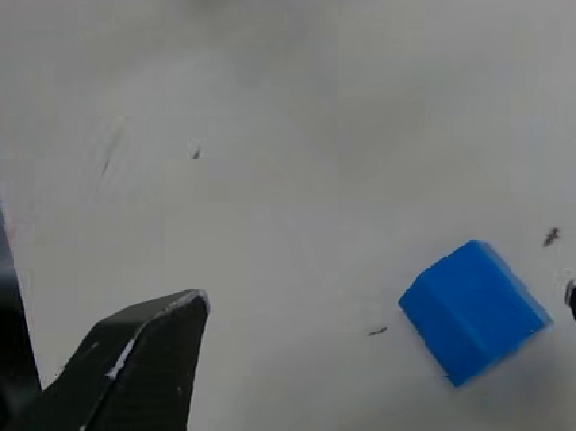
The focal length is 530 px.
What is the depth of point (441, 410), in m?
0.14
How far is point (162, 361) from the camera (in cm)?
7.9
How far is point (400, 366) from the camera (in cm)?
14.4
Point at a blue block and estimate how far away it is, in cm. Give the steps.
Location: (468, 307)
Edge pixels: (440, 261), (504, 355)
Apparent size = sqrt((504 - 440)^2 + (355 - 261)^2) = 114 px
Real size ≈ 3.0 cm
Depth = focal length * real size / apparent size = 530 * 3.0 / 114 = 13.9 cm
